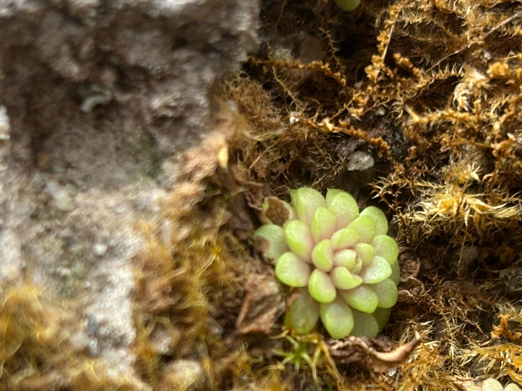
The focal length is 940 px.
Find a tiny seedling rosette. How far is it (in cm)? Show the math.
Location: (333, 263)
Edge pixels: (300, 187), (368, 336)
Apparent size = √((368 - 300)² + (336 - 187)²) = 164 px
True size ≈ 1.7 cm
Depth = focal length × true size / apparent size = 940 × 1.7 / 164 = 9.7 cm
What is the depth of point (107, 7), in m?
0.09
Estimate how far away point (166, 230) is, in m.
0.09
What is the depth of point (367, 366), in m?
0.10
